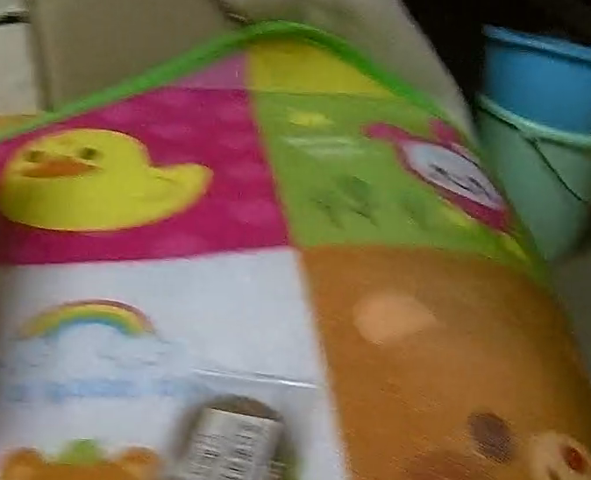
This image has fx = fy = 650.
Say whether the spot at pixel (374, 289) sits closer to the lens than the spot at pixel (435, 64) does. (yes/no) yes
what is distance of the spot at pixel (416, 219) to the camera approximately 34.9 cm
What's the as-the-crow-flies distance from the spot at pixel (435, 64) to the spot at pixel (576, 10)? approximately 277.2 cm
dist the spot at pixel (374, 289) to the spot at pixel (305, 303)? approximately 3.4 cm
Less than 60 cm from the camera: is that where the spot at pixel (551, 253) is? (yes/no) no
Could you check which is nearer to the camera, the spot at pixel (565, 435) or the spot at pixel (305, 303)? the spot at pixel (565, 435)
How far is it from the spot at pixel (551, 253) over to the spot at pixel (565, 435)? approximately 113.2 cm
